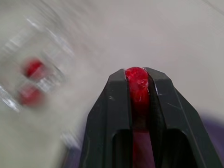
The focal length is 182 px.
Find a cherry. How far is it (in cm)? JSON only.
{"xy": [136, 82], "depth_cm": 7.8}
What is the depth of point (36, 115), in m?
0.25
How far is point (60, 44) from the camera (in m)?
0.29
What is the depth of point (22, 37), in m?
0.31
